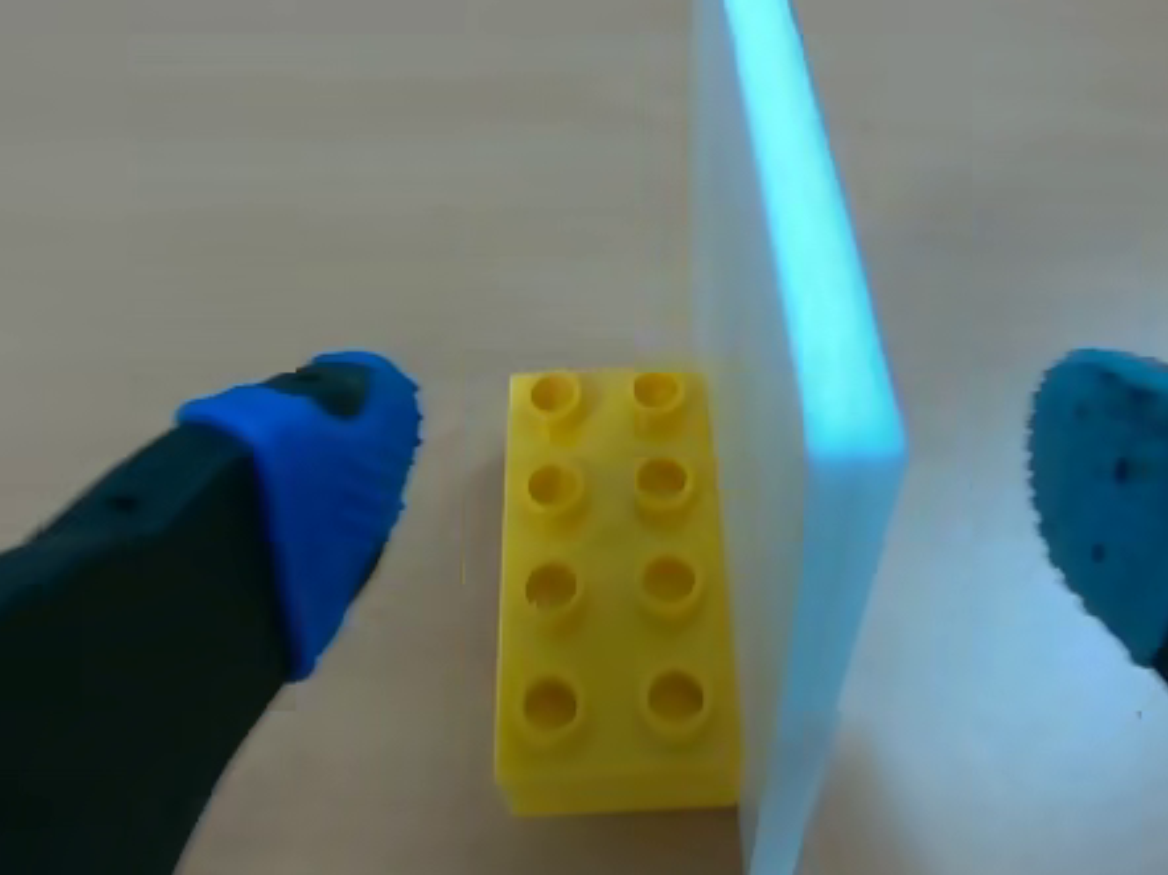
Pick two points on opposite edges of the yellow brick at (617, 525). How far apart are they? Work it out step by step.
Actual size ≈ 6.5 cm
Opposite edges: (617, 368), (617, 810)
Size in pixels = 810 − 368 = 442 px
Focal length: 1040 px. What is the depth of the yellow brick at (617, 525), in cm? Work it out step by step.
Distance = focal length × actual size ÷ size in pixels = 1040 × 6.5 ÷ 442 = 15.3 cm
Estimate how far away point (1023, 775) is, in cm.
15.0
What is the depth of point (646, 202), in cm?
22.2
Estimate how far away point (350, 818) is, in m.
0.148
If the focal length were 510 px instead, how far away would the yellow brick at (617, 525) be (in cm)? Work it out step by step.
Distance = focal length × actual size ÷ size in pixels = 510 × 6.5 ÷ 442 = 7.5 cm
